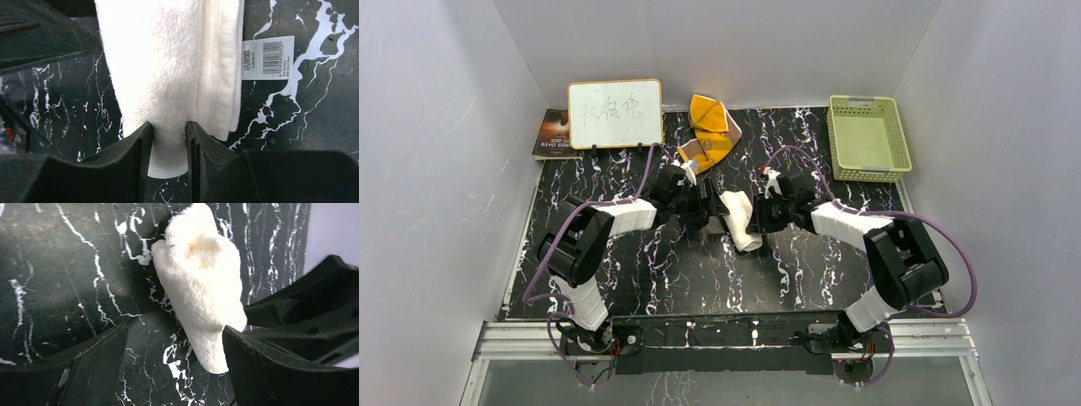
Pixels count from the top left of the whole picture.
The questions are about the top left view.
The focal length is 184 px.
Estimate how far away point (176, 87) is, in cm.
12.6
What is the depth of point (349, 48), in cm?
11.2
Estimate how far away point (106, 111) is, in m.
0.237
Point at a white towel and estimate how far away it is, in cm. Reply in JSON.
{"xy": [169, 55], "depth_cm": 11.7}
